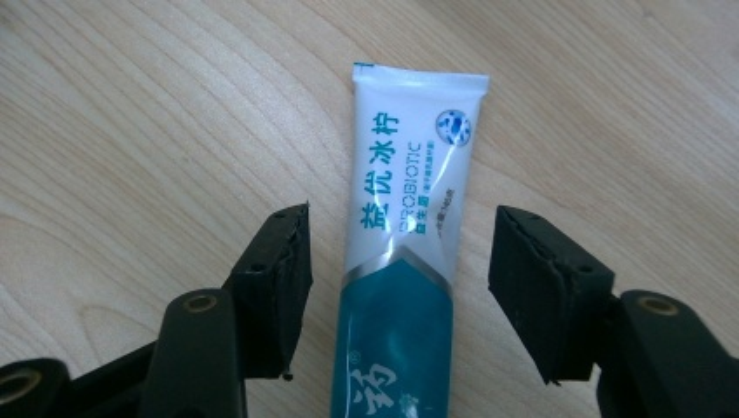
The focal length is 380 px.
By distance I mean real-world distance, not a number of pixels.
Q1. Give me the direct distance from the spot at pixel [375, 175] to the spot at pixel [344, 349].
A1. 52 mm

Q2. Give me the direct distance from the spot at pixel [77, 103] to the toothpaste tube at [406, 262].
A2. 129 mm

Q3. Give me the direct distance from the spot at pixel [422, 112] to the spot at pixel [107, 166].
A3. 110 mm

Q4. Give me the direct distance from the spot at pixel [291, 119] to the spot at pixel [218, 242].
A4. 50 mm

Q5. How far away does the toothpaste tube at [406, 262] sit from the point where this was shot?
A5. 111 mm

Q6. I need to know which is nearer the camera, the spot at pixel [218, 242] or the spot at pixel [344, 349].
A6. the spot at pixel [344, 349]

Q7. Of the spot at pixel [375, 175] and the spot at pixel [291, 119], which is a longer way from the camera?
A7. the spot at pixel [291, 119]

